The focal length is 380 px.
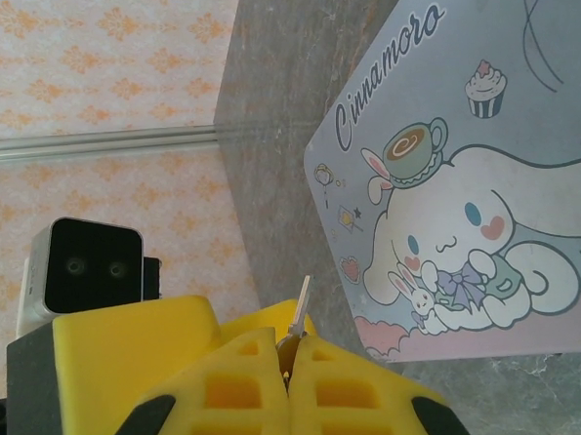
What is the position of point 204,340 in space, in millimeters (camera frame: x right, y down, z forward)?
(-21, 30, 92)

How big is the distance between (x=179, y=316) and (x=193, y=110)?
0.734 metres

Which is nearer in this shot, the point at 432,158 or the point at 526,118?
the point at 526,118

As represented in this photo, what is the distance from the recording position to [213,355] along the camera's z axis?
0.079 metres

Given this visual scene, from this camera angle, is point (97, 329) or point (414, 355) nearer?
point (97, 329)

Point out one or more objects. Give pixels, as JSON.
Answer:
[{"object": "small thin flat metal key", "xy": [302, 306]}]

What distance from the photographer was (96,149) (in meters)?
0.753

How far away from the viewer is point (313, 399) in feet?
0.211

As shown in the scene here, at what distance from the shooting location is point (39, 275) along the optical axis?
15.7 cm

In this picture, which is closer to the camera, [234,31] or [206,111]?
[234,31]

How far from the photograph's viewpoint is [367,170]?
0.579 ft

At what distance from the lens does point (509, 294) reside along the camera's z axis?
119mm

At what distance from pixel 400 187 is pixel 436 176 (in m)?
0.021

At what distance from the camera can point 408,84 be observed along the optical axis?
14.2 cm

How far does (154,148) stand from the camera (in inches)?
31.51

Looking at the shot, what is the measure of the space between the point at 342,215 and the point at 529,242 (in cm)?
10.5

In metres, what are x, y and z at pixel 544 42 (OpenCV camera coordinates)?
(0.065, -0.045, 0.095)

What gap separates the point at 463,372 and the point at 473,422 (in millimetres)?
33
